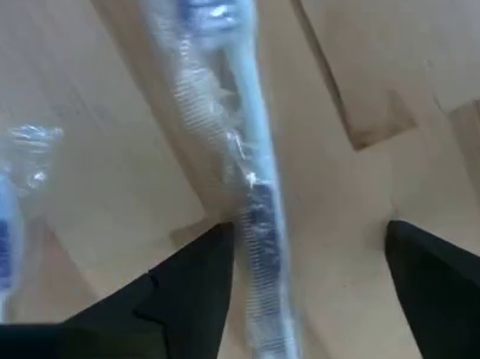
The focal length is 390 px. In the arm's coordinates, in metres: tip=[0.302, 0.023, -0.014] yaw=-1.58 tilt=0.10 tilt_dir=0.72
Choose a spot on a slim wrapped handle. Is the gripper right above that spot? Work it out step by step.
Slim wrapped handle: pixel (254, 203)
Where the gripper would land: (319, 240)
Gap right in the image ~ -0.018 m
Gap up in the image ~ 0.011 m
Image right, in the arm's axes = (cos(yaw), sin(yaw)) = (cos(-1.58), sin(-1.58)) = (-0.009, -1.000)
Image up, in the arm's axes = (-sin(yaw), cos(yaw)) = (1.000, -0.009)
Move = gap right * image right + gap up * image up = -0.018 * (-0.009, -1.000) + 0.011 * (1.000, -0.009) = (0.011, 0.018) m
Target = tip + move = (0.302, 0.023) + (0.011, 0.018) = (0.313, 0.041) m
Distance to move = sqrt(0.011**2 + 0.018**2) = 0.021 m
Lined up (within 0.02 m)? 0.021 >= 0.02, so no
